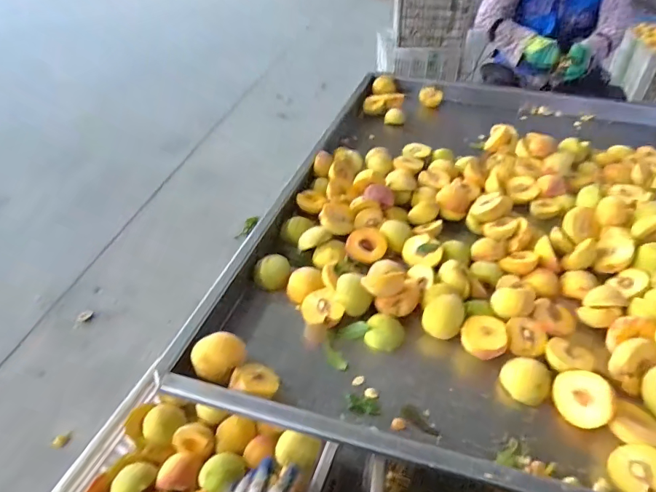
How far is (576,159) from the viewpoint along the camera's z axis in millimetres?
901

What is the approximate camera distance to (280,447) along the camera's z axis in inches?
26.23

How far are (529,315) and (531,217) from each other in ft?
1.008

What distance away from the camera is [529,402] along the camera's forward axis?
0.526 meters

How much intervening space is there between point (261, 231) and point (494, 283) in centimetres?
41.2

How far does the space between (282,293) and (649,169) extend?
862 mm

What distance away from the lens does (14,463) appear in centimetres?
93.3

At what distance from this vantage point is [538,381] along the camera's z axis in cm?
52.4

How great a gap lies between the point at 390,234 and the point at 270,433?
15.66 inches

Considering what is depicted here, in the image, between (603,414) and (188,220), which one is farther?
(188,220)

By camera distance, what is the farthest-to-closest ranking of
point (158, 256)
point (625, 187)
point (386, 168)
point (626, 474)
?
point (158, 256) > point (386, 168) > point (625, 187) > point (626, 474)

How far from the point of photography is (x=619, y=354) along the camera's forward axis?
53.3 cm

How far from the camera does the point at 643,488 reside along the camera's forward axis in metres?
0.423

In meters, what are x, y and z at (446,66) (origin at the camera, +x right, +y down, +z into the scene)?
(0.630, -0.946, 2.125)

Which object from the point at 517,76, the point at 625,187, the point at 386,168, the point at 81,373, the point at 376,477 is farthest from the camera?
the point at 517,76

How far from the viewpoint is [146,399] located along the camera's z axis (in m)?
0.743

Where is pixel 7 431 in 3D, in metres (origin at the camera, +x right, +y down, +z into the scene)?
(-0.714, 0.418, 1.004)

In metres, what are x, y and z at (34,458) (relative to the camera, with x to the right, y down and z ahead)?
(-0.617, 0.450, 0.941)

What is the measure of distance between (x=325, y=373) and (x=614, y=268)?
20.15 inches

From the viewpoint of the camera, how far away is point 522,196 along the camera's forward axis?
841mm

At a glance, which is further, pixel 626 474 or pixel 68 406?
pixel 68 406

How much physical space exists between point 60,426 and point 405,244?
0.881 m

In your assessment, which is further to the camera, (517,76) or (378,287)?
(517,76)
